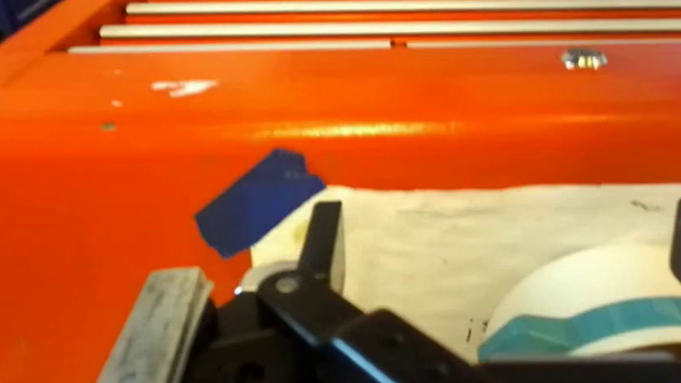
[INFO] the spot at column 386, row 36 distance from viewpoint: 0.329 meters.
[INFO] far object the spot at column 591, row 49 vs the spot at column 636, row 294: The spot at column 591, row 49.
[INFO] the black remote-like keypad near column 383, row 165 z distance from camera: Not visible.
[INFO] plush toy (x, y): Not visible.
[INFO] pale sheet (x, y): column 435, row 231
